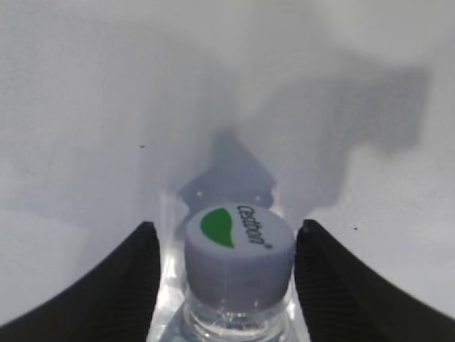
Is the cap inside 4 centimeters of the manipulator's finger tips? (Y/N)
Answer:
Y
